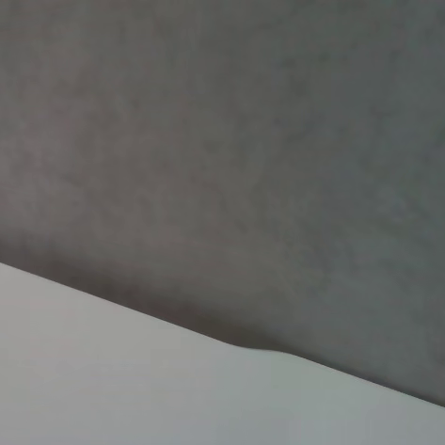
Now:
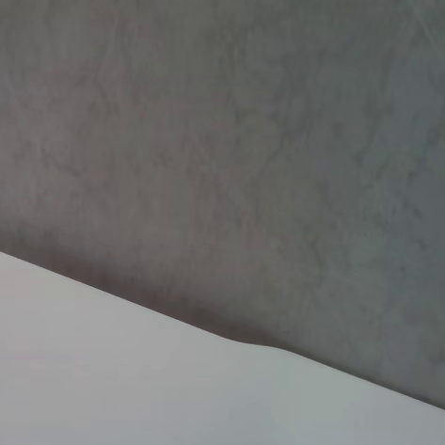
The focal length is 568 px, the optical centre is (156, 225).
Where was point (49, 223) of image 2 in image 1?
[50, 232]
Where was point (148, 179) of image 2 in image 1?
[148, 186]
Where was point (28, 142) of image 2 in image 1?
[27, 152]
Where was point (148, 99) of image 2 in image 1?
[146, 106]
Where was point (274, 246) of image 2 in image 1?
[276, 251]
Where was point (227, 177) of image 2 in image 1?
[227, 182]
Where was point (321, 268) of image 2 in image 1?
[324, 271]
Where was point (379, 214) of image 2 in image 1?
[381, 217]
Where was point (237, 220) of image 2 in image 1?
[239, 225]
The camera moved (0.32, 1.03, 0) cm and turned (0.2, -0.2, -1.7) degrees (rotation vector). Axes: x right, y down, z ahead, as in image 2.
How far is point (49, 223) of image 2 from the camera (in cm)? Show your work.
Same point in image 1: (50, 232)
Lens distortion: small
Corrected for the turn = (50, 232) rotated by (-0.2, 0.2, 1.7) degrees = (52, 231)
Parallax in y = 231 - 223 = 8 px, too small to triangulate
Depth by eye ~ 70.7 cm
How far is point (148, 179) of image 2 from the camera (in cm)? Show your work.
Same point in image 1: (148, 186)
Lens distortion: small
Corrected for the turn = (148, 186) rotated by (-0.2, 0.2, 1.7) degrees = (151, 188)
Parallax in y = 188 - 179 = 9 px, too small to triangulate
Depth by eye ~ 62.6 cm
